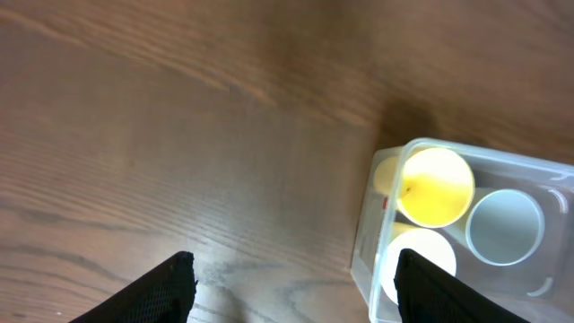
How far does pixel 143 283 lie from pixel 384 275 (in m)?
0.250

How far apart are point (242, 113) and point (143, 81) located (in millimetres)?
115

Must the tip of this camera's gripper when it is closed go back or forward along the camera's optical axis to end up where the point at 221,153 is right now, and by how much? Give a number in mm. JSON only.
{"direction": "forward", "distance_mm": 243}

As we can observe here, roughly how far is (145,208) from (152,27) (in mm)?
204

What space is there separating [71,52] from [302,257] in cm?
35.0

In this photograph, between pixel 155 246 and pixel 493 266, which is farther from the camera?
pixel 493 266

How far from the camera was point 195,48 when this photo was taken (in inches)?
12.94

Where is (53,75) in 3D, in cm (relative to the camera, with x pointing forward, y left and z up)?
(31.4, 25.7, 9.4)

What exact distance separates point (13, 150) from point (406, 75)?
0.456 m

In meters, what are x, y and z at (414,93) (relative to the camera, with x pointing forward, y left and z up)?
(0.360, -0.156, 0.085)

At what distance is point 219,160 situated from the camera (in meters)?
0.338

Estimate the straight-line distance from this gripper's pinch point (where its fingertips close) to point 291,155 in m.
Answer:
0.255

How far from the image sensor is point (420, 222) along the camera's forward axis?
0.901ft

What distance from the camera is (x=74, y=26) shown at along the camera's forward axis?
314 millimetres

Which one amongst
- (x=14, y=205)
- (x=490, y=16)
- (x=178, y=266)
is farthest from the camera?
(x=490, y=16)

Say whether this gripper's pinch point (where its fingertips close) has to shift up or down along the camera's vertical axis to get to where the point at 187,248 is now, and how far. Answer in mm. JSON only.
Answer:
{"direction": "down", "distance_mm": 68}

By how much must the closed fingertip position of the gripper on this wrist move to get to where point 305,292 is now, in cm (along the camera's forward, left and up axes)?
(26.2, -2.1, -12.6)

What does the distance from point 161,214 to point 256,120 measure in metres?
0.153

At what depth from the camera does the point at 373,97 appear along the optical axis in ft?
1.164

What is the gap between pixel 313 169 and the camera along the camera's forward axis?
35.1 cm

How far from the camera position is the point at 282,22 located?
1.110 ft

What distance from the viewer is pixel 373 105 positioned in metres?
0.355

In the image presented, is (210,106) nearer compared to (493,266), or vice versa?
(210,106)

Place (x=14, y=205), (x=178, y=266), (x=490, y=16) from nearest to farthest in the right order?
(x=178, y=266) → (x=14, y=205) → (x=490, y=16)

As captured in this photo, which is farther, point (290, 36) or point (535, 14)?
point (535, 14)

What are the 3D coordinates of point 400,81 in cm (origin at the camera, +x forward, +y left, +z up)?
(35.7, -13.7, 10.0)

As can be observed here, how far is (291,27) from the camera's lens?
0.340 m
